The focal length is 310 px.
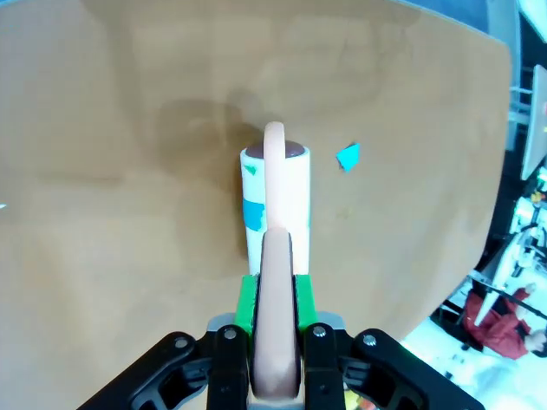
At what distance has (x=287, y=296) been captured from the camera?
126 millimetres

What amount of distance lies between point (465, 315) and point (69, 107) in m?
2.731

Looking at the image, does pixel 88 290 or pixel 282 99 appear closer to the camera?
pixel 88 290

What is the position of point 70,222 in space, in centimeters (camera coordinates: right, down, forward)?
(-12.5, 1.0, 16.5)

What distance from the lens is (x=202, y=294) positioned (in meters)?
0.240

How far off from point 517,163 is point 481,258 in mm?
763

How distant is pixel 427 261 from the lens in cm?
49.3

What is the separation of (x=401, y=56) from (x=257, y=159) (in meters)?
0.228

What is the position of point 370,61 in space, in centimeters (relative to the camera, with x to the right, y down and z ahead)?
(9.1, -13.5, 26.4)

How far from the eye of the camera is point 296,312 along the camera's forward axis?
0.123 meters

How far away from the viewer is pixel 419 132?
0.347 m

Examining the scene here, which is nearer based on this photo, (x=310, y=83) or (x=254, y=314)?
(x=254, y=314)

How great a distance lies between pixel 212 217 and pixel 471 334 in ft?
8.692

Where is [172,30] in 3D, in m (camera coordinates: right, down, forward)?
(-0.061, -0.106, 0.163)

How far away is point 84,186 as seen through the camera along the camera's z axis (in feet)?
0.540

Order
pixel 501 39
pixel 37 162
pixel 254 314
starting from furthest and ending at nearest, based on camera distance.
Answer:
1. pixel 501 39
2. pixel 37 162
3. pixel 254 314

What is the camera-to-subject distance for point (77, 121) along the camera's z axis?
150 mm

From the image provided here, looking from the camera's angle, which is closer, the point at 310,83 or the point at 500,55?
the point at 310,83

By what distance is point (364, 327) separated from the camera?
429 mm

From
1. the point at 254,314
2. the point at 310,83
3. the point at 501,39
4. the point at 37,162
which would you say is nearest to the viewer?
the point at 254,314

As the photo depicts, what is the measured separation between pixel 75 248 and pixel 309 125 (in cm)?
19.5

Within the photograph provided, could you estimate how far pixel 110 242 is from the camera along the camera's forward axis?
0.184 metres

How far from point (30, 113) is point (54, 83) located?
0.071ft
